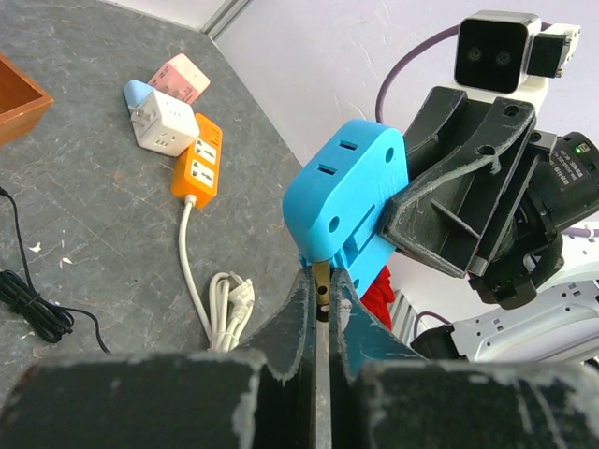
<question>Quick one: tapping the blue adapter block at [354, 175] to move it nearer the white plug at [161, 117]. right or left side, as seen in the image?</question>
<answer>Right</answer>
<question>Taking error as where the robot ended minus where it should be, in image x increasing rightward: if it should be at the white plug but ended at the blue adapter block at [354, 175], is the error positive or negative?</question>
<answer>Positive</answer>
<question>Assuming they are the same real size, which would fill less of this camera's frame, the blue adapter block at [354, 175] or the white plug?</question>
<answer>The white plug</answer>
